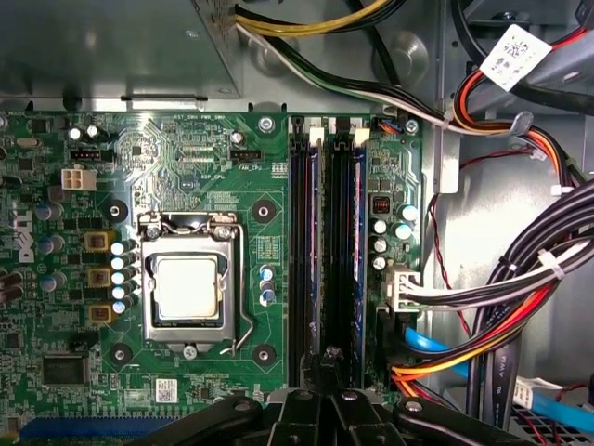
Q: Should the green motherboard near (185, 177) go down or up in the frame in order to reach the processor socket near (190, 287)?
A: down
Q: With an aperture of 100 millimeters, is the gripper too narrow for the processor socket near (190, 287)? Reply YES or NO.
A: NO
